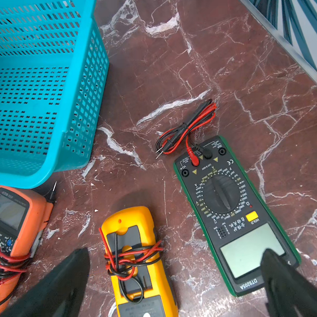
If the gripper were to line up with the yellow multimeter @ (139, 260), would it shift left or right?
Left
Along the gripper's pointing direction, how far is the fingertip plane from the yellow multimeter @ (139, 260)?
Roughly 0.075 meters
